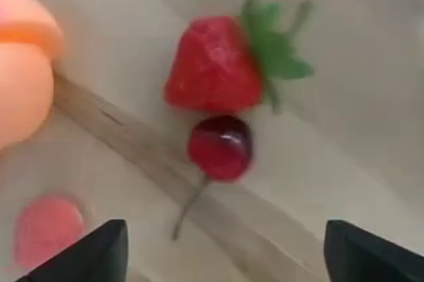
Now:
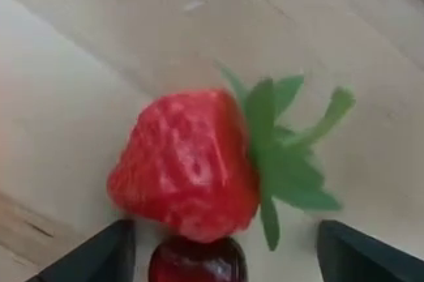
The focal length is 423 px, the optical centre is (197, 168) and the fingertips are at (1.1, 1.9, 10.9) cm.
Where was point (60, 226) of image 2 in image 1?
[126, 116]
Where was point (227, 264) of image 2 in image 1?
[239, 134]
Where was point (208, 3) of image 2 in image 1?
out of view
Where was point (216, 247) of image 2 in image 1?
[232, 122]
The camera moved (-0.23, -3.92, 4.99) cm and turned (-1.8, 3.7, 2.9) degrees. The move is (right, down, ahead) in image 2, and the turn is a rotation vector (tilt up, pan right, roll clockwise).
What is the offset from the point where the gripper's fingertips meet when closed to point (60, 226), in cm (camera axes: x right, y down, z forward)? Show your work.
Match in image 1: (126, 116)
Lens distortion: small
Corrected for the turn = (126, 116) rotated by (1.8, -3.7, -2.9) degrees = (94, 106)
Shift in y = 106 − 226 = -120 px
Pixels from centre = 106 − 168 = -62 px
Depth = (focal length × move down − pixels from centre × move ahead) / shift = (423 × (-3.92) − (-62) × 4.99) / (-120) = (-1658.16 − (-309.38)) / (-120) = -1348.78 / (-120) = 11.2 cm
Right of the camera = (x − centre x) × depth / focal length = (60 − 197) × 11.2 / 423 = -3.6 cm
Down from the camera = (y − centre y) × depth / focal length = (226 − 168) × 11.2 / 423 = 1.5 cm
Offset = (right, down, depth) − fingertips = (-3.6, 1.5, 11.2) − (1.1, 1.9, 10.9) = (-4.7, -0.4, 0.3) cm
Is that point where the fingertips would close? maybe
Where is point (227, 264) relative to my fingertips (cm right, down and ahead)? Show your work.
Match in image 1: (239, 134)
Lens distortion: small
Corrected for the turn = (239, 134) rotated by (1.8, -3.7, -2.9) degrees = (210, 119)
Shift in y = 119 − 264 = -145 px
Pixels from centre = 119 − 168 = -49 px
Depth = (focal length × move down − pixels from centre × move ahead) / shift = (423 × (-3.92) − (-49) × 4.99) / (-145) = (-1658.16 − (-244.51)) / (-145) = -1413.65 / (-145) = 9.7 cm
Right of the camera = (x − centre x) × depth / focal length = (227 − 197) × 9.7 / 423 = 0.7 cm
Down from the camera = (y − centre y) × depth / focal length = (264 − 168) × 9.7 / 423 = 2.2 cm
Offset = (right, down, depth) − fingertips = (0.7, 2.2, 9.7) − (1.1, 1.9, 10.9) = (-0.4, 0.3, -1.2) cm
Is that point where the fingertips would close? yes
